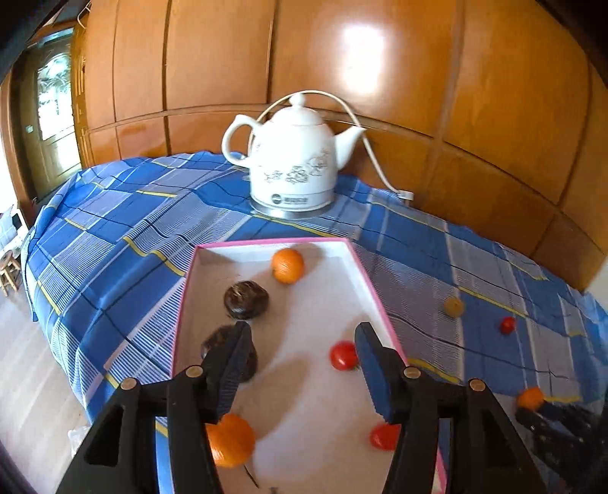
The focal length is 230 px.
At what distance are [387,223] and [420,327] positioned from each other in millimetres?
205

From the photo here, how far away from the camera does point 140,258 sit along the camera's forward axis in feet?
0.901

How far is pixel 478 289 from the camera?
0.293 metres

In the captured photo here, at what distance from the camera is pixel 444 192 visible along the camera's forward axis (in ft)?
1.418

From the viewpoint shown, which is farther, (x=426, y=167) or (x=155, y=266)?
(x=426, y=167)

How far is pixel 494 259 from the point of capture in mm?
359

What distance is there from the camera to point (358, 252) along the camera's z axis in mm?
311

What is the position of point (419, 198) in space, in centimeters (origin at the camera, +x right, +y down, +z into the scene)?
(26.5, -15.0, 46.7)

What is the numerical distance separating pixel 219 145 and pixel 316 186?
0.400 meters

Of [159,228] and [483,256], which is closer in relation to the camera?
[159,228]

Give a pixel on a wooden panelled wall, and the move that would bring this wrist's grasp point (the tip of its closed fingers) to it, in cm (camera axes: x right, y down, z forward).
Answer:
[456, 95], offset (30.4, -36.7, 16.0)

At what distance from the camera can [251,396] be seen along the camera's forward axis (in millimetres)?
167

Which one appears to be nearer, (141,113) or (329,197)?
(329,197)

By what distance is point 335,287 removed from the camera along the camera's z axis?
264 millimetres

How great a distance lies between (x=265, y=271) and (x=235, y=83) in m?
0.494

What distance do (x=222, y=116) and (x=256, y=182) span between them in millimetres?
329

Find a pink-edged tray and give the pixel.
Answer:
(317, 304)

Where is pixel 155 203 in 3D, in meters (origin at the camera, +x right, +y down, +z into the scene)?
(-0.292, -0.124, 0.390)

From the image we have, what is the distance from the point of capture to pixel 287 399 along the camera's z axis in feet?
0.552

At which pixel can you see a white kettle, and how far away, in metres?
(293, 163), 0.314 metres
